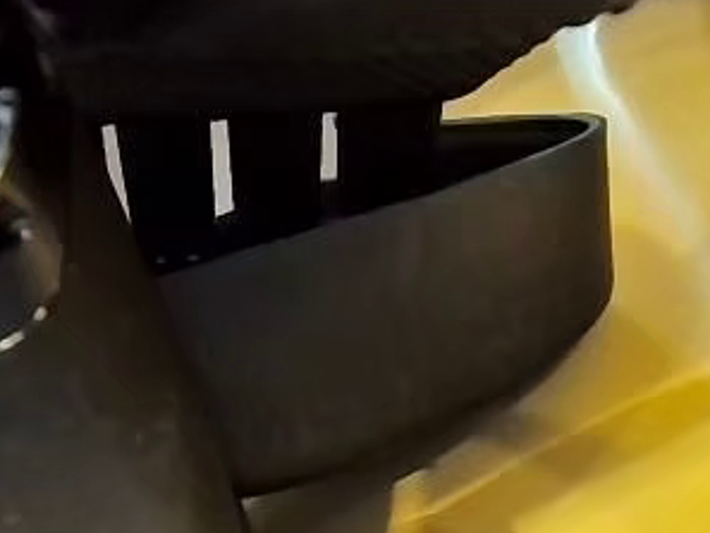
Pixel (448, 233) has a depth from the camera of 9 cm.
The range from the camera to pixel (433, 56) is 7 cm.
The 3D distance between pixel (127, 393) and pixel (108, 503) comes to 1 cm.
